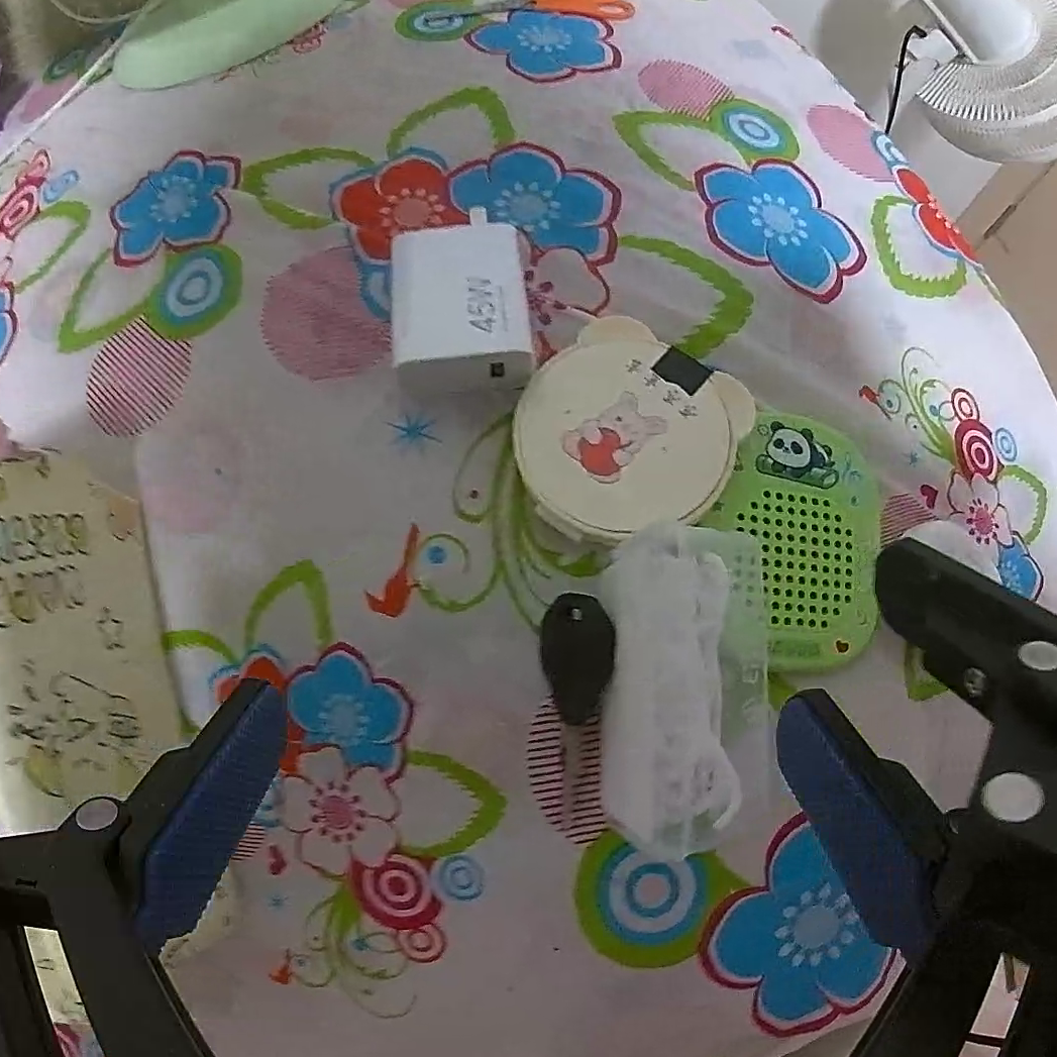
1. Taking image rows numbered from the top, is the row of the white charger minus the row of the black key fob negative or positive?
negative
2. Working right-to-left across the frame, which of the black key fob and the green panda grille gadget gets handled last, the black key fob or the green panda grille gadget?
the black key fob
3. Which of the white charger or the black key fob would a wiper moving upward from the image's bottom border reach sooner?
the black key fob
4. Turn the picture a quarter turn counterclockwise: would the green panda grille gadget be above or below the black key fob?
above
